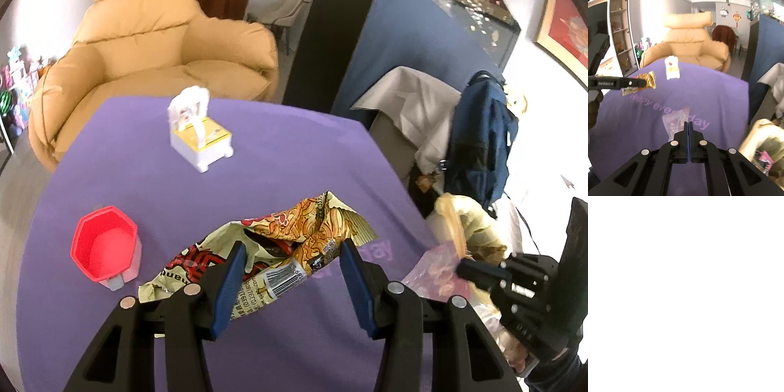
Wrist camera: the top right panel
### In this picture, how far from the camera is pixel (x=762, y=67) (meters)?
0.416 m

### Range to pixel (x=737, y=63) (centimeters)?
214.3 cm

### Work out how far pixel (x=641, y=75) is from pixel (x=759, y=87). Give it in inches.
27.0 in

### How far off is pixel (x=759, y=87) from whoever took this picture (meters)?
0.496 m

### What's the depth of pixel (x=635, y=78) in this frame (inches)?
6.5 in

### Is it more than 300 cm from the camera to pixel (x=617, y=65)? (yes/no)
no

